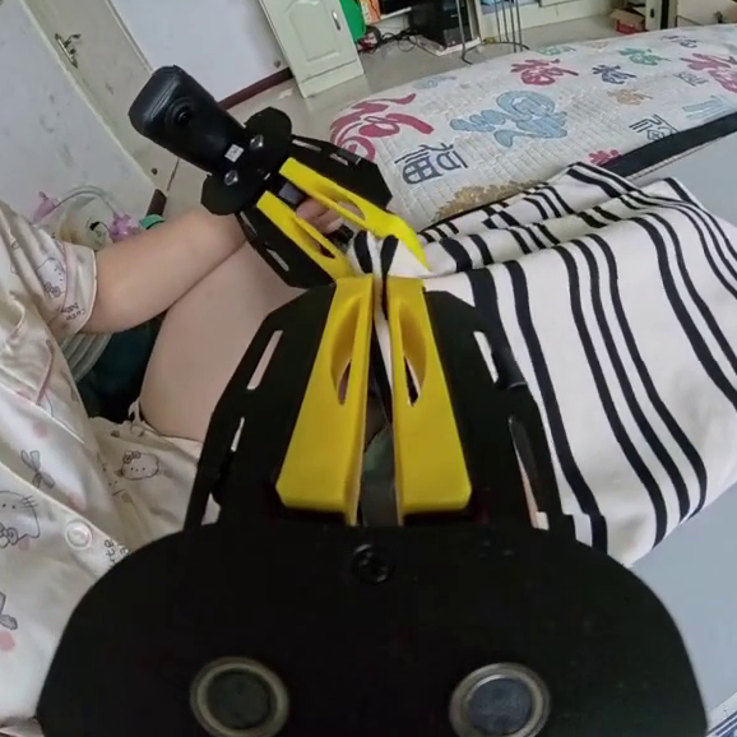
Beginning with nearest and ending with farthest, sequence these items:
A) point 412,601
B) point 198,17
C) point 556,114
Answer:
point 412,601 → point 556,114 → point 198,17

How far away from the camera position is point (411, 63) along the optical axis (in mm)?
2418

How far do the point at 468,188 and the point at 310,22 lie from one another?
9.893 feet

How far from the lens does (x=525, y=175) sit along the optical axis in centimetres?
56.3

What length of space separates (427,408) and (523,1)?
409.2 cm

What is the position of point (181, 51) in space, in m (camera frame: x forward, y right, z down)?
(2.428, -2.019, -3.124)

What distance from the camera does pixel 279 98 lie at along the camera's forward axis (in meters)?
2.876

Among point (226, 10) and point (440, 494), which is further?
point (226, 10)

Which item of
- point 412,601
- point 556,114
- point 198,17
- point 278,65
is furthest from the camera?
point 278,65

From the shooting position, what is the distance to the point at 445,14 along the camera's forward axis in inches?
78.13

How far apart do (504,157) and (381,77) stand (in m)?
2.808

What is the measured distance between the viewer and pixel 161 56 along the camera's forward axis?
238.9cm

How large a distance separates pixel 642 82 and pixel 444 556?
1.161m

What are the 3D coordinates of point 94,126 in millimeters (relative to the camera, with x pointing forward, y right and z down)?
(1646, -1924, -1520)

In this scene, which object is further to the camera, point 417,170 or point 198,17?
point 198,17

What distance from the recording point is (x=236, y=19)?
230.6 cm

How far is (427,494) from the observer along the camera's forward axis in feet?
0.218

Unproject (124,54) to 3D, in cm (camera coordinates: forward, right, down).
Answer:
(198.9, -236.0, -273.0)

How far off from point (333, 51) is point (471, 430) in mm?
3623

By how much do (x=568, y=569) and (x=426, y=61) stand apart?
357.8 cm

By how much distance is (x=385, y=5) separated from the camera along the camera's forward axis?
7.530ft

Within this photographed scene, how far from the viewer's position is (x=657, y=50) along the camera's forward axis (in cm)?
62.1

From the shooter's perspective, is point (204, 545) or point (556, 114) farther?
point (556, 114)
